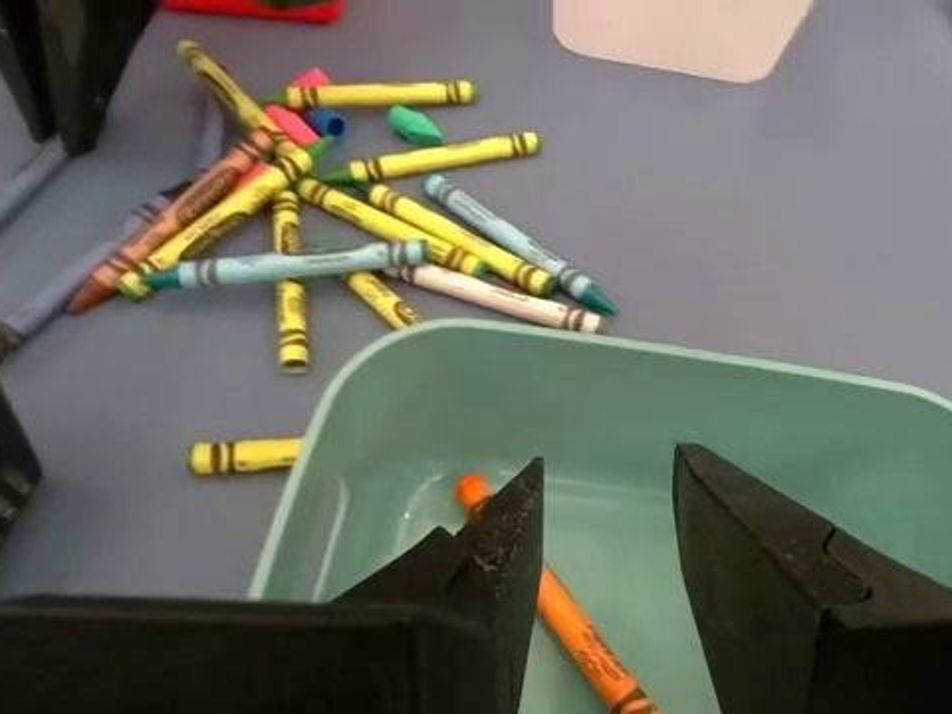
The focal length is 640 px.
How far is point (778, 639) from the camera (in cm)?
6.5
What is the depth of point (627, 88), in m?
0.31
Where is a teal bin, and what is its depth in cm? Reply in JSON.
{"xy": [473, 395], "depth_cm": 16.1}
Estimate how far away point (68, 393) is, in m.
0.19
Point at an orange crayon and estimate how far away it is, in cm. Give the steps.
Pixel: (213, 187)
Edge pixels: (70, 312), (269, 136)
Size in the image = sqrt((269 - 70)**2 + (312 - 136)**2) = 266 px
True size ~ 9.1 cm
Distance = focal length * true size / size in the image = 640 * 9.1 / 266 = 21.9 cm
